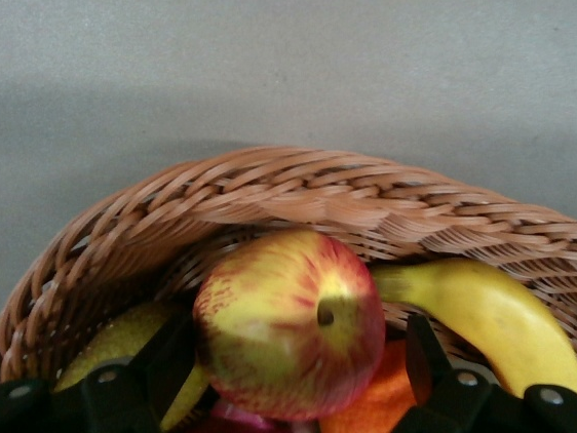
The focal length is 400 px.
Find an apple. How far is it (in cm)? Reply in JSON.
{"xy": [272, 330], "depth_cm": 12.8}
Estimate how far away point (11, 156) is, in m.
0.189
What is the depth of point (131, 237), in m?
0.137
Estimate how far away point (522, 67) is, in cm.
19.1
